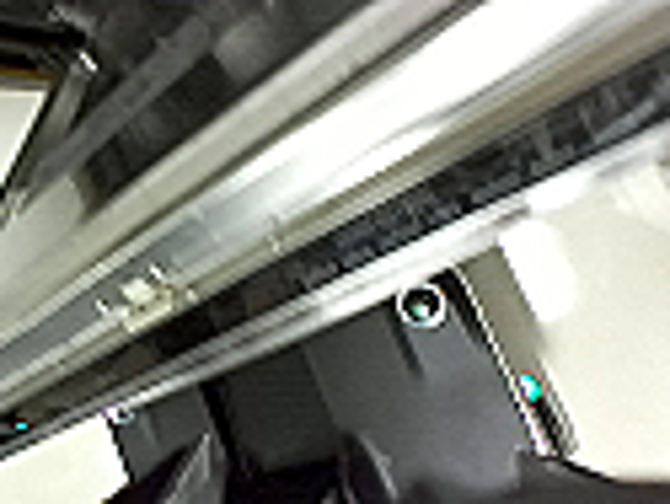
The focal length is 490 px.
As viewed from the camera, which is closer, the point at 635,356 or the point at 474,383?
the point at 474,383

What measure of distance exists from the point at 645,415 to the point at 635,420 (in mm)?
17

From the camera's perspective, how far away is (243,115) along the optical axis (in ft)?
0.68

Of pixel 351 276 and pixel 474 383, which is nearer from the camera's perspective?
pixel 351 276

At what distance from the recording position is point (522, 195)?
8.27 inches

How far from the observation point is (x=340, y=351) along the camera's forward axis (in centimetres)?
60.8

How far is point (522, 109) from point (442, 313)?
1.274ft

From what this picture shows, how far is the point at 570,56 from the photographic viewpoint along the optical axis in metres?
0.18

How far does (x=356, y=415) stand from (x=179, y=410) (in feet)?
0.94

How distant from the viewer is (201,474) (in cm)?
10.5

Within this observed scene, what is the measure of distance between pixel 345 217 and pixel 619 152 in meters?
0.11

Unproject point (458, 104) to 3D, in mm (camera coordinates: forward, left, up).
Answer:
(192, -47, 57)

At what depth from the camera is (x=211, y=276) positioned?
0.778 ft

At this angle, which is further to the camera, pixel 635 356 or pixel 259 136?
pixel 635 356

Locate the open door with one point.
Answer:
(281, 233)

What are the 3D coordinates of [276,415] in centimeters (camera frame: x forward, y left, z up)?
(68.2, 8.4, -23.2)

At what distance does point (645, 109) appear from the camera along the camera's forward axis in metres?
0.20

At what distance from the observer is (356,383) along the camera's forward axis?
608 mm
